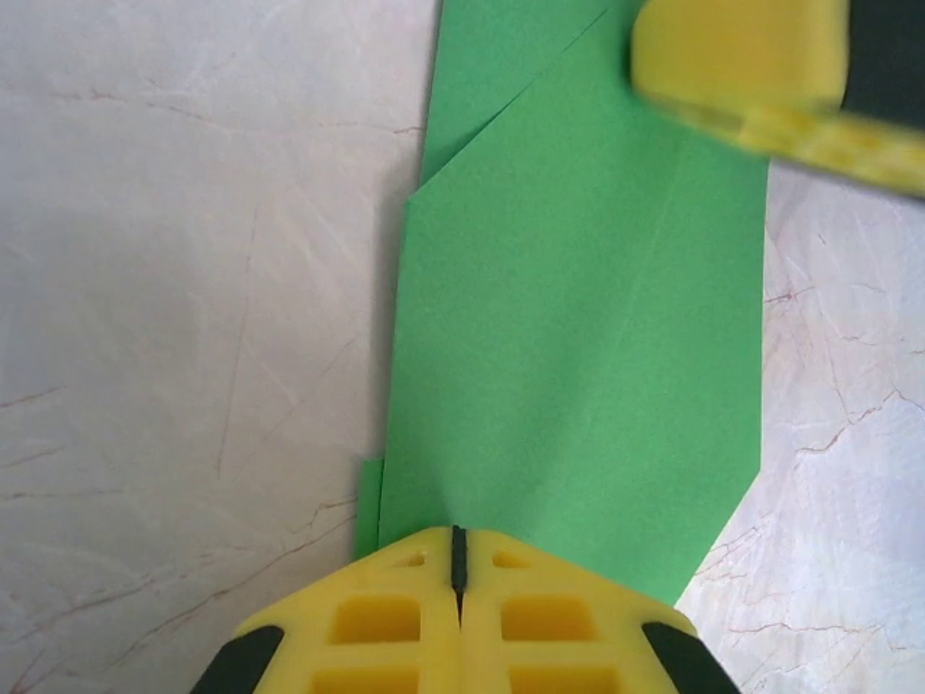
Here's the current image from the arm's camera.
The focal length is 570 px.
The TCP reaches the green paper at pixel (575,408) after a tool-frame translation of 22 mm right, 15 mm up and 23 mm forward.
